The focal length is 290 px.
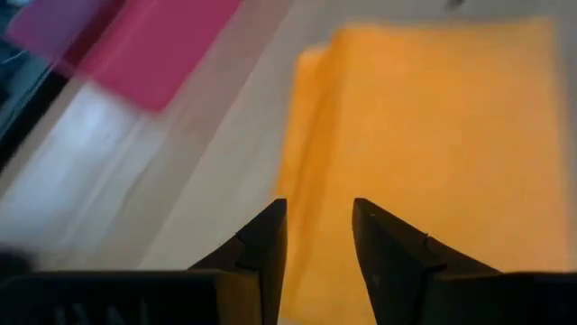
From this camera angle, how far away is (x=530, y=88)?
0.181m

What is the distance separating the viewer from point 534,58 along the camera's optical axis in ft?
0.614

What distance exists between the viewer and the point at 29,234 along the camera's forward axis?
0.264m

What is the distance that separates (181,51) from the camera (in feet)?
0.864

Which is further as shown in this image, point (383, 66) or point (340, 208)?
point (383, 66)

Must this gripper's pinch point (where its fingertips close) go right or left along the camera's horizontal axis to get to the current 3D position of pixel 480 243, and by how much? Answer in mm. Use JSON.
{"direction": "right", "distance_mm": 93}

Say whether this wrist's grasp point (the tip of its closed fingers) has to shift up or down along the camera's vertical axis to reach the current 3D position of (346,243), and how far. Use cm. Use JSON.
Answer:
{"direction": "down", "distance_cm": 2.9}

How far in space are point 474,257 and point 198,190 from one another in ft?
0.618

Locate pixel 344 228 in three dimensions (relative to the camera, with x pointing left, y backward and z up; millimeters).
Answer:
(-34, -183, -40)

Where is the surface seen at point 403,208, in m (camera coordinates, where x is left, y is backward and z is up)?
(-0.068, -0.177, -0.026)

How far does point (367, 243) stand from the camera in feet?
0.277

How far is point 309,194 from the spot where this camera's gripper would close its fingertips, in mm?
88

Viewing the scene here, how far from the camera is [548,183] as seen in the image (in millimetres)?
159

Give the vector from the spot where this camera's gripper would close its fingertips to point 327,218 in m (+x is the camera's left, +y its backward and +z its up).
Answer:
(-0.014, -0.079, -0.015)

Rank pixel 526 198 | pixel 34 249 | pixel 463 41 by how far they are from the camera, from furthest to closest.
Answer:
pixel 34 249
pixel 463 41
pixel 526 198

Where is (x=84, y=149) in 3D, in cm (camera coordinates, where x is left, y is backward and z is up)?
(20.5, -28.7, 1.6)

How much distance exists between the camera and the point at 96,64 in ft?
1.092

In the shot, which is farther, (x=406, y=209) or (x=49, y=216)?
(x=49, y=216)

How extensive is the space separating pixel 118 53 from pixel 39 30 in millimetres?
180

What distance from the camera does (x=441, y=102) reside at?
19.5 cm

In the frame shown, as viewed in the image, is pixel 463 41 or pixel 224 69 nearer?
pixel 463 41

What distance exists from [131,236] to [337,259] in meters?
0.164

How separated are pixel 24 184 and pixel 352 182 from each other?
0.326m

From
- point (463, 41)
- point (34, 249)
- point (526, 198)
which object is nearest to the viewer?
point (526, 198)

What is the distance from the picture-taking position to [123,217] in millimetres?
240

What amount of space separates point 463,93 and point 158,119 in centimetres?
25.1

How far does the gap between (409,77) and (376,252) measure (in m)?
0.169
